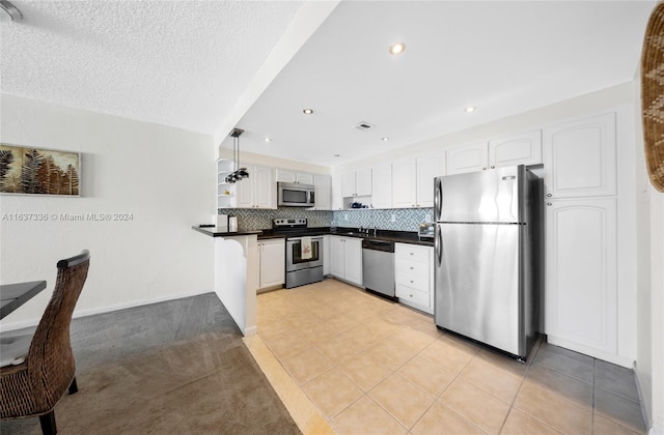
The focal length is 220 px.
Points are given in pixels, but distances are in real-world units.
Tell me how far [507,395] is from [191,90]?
12.5ft

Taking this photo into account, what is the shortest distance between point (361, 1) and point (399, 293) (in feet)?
9.90

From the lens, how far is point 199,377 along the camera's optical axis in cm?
169

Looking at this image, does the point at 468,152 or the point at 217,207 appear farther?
the point at 217,207

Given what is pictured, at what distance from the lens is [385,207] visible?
3.67 m

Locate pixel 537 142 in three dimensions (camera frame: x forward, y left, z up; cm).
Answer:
(216, -203, 74)

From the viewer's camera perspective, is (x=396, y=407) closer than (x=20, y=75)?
Yes

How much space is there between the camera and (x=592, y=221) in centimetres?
189

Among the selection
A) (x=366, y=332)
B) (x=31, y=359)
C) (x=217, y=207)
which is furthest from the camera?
(x=217, y=207)

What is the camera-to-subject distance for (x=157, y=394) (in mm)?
1531

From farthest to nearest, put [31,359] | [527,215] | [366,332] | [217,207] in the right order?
[217,207] → [366,332] → [527,215] → [31,359]

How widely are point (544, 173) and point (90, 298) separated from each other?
5.29 metres

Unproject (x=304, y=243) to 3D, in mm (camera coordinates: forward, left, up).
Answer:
(3879, 487, -469)

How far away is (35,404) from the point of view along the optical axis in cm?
114

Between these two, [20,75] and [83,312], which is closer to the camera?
[20,75]

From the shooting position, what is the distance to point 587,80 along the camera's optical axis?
1773 mm

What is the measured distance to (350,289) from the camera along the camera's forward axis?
11.9 ft

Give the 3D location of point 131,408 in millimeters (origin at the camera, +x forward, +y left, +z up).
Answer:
(1414, 1297, -1237)

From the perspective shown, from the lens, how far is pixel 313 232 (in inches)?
173

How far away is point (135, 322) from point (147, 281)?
2.21 feet

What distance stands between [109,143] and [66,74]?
0.95 m

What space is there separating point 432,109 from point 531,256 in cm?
170

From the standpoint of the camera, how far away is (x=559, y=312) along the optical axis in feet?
6.65
